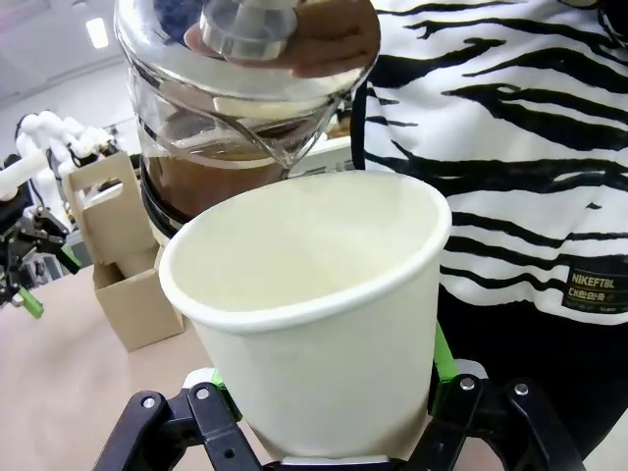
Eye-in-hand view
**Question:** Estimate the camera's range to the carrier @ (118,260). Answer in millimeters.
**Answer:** Close to 437 millimeters.

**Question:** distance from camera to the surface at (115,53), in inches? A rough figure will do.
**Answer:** Maybe 178 inches.

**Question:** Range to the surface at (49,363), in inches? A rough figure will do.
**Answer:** 15 inches or so.

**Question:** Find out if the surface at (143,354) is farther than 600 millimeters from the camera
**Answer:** Nope

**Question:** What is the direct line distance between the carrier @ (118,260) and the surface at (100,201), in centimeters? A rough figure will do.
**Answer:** I'd say 9 centimeters.

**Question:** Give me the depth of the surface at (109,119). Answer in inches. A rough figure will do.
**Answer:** Maybe 201 inches.

